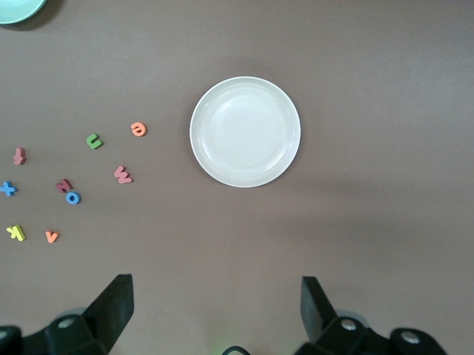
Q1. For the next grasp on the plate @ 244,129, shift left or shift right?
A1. The plate @ 244,129 is positioned to the gripper's right.

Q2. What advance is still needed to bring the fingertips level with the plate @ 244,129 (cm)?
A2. The along-axis distance from the fingertips to the plate @ 244,129 works out to 38.3 centimetres.

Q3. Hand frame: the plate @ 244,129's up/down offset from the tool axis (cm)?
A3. Measured in the wrist cam image, the plate @ 244,129's vertical distance from the end effector's aim line is 10.7 centimetres up.

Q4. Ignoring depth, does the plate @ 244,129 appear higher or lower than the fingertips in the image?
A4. In the image, the plate @ 244,129 appears higher than the fingertips.

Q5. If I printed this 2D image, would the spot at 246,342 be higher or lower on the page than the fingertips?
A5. In the 2D image, the spot at 246,342 appears lower than the fingertips.

